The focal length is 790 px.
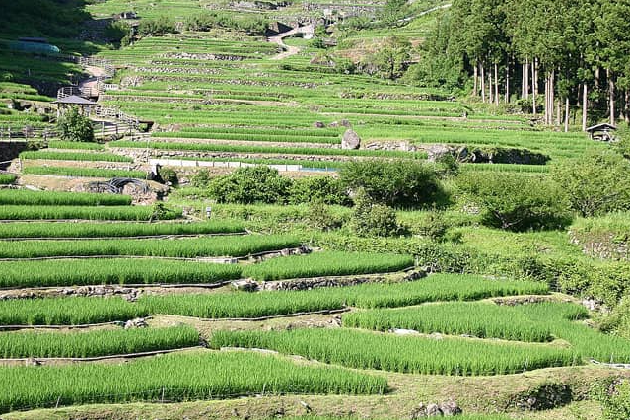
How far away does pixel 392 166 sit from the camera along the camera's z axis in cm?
3542

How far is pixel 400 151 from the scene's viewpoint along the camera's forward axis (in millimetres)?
42281

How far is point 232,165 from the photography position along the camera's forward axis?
39.8m

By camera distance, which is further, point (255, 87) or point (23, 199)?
point (255, 87)

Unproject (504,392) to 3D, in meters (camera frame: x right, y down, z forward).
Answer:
(4.31, 4.17, 18.10)

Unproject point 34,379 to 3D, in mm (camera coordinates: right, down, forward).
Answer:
(-5843, 3516, 16253)

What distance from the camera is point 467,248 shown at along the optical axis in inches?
1207

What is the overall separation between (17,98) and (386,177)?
86.9ft

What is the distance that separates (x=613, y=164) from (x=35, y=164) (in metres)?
27.0

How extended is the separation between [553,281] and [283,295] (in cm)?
1039

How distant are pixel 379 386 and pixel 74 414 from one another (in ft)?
21.6

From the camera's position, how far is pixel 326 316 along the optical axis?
2310cm

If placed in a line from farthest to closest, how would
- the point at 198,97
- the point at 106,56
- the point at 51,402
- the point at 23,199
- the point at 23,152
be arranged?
the point at 106,56 → the point at 198,97 → the point at 23,152 → the point at 23,199 → the point at 51,402

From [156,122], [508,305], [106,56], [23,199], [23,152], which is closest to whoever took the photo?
[508,305]

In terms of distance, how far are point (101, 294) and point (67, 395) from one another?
730 centimetres

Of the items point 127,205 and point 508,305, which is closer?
point 508,305

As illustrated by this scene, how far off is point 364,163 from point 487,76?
39.1 m

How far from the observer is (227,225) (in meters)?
30.5

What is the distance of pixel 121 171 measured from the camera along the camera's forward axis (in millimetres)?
36241

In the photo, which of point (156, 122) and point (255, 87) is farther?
point (255, 87)

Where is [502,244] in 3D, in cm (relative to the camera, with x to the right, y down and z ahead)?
(757, 138, 3220)

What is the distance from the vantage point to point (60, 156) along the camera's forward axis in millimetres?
38161

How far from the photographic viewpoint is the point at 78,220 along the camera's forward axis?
2938 centimetres
